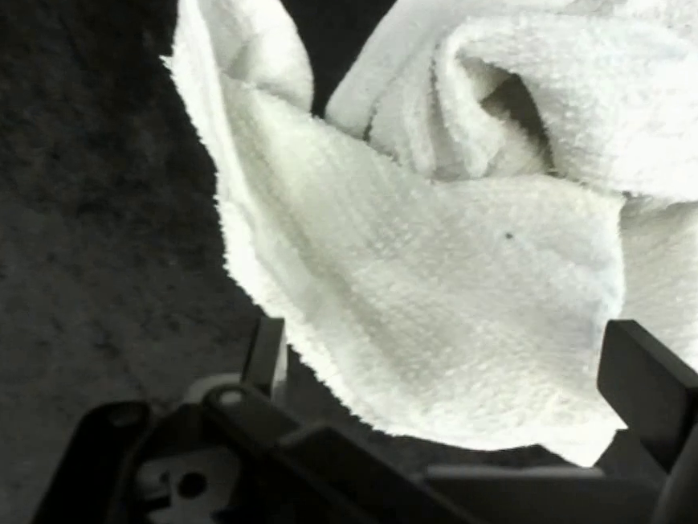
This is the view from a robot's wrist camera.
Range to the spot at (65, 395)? About 232 mm
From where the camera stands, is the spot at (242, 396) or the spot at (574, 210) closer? The spot at (242, 396)
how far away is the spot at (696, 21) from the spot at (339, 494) About 203 mm
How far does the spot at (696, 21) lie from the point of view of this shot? About 202 mm
